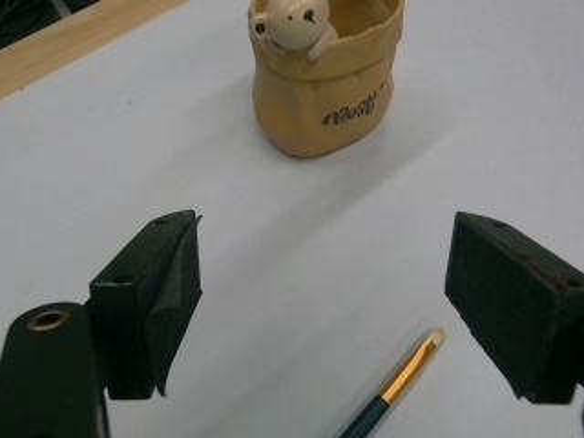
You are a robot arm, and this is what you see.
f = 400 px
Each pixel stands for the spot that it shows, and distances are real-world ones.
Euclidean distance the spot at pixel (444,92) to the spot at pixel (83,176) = 24 cm
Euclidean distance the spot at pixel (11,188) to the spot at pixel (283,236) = 18 cm
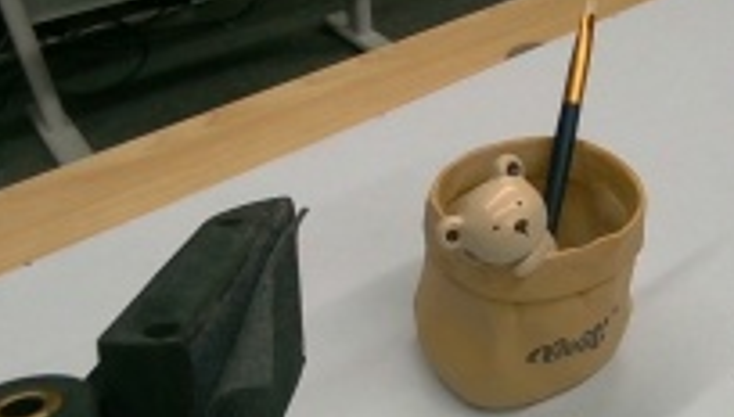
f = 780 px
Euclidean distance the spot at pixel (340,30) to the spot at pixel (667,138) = 163 cm
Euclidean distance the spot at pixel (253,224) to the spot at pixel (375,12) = 207 cm
